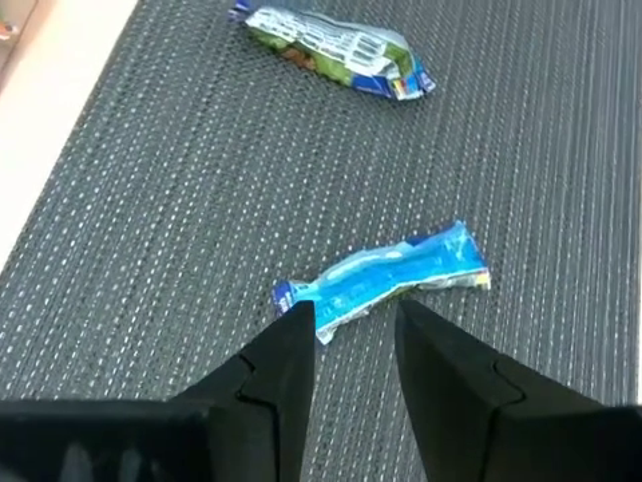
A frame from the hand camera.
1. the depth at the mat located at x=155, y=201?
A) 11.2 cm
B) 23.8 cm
B)
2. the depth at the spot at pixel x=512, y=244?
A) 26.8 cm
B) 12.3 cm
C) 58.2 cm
A)
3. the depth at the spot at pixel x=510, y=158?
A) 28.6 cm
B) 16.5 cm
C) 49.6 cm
A)
